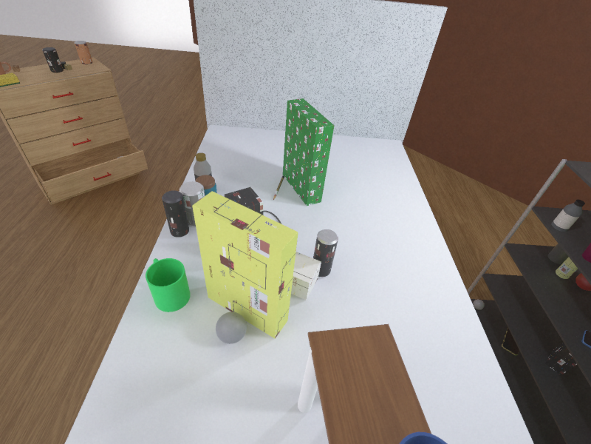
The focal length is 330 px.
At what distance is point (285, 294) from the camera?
2.199 ft

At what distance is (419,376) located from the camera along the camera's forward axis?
0.708 metres

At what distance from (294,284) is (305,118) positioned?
47.6 cm

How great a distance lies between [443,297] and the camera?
867 mm

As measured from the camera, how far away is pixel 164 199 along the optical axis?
861 mm

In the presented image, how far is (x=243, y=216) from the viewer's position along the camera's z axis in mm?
598

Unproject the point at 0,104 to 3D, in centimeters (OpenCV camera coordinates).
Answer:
(-157.3, -62.4, 175.8)

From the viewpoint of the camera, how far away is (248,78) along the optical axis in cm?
131.7

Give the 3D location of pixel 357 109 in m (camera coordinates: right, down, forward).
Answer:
(0.261, -0.477, 1.396)

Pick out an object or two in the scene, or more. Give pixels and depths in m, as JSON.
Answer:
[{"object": "can", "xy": [325, 250], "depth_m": 0.808}, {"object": "ball", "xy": [230, 328], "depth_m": 0.688}, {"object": "mug", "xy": [167, 276], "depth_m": 0.803}, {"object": "box", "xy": [306, 150], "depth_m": 0.994}]

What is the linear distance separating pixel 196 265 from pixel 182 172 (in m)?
1.915

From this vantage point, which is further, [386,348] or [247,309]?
[247,309]

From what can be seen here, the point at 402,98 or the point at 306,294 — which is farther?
the point at 402,98

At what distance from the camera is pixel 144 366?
677 millimetres

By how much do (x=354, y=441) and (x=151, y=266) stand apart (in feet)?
1.811

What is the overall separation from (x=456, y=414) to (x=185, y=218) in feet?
2.578

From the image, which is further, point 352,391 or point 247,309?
point 247,309

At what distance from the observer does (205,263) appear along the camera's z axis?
71.5 centimetres
